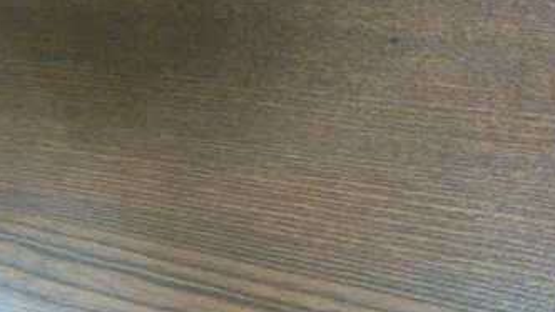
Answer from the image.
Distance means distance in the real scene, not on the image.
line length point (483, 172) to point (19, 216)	20.6cm.
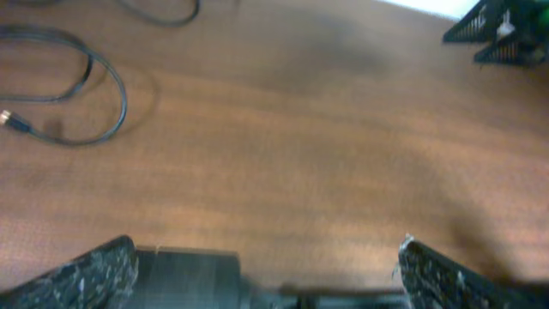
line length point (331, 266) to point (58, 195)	33.1cm.
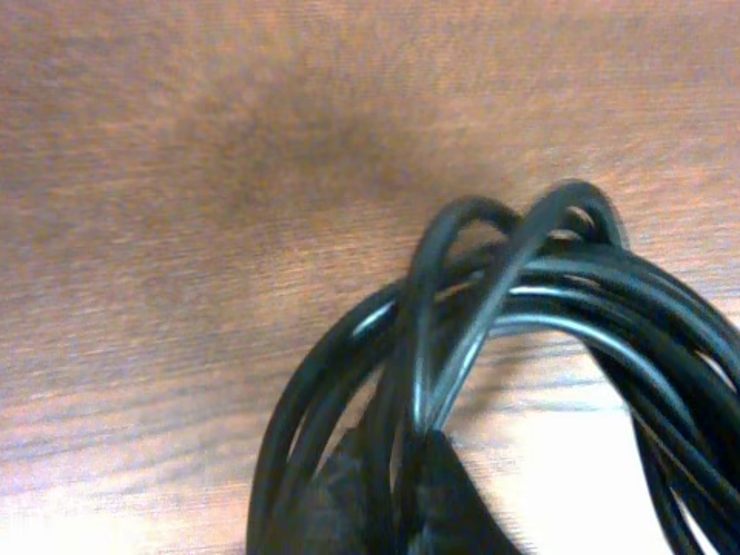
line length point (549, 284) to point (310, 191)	8.5cm.
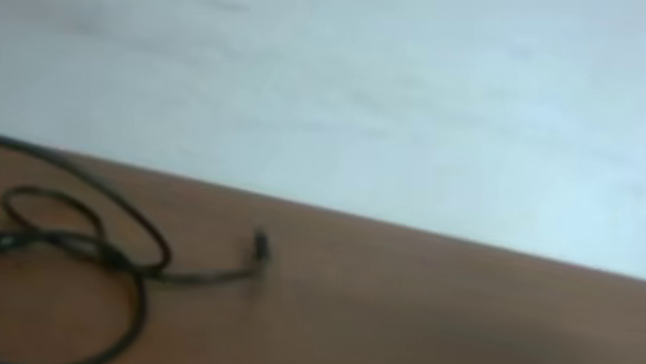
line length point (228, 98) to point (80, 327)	28.7cm.
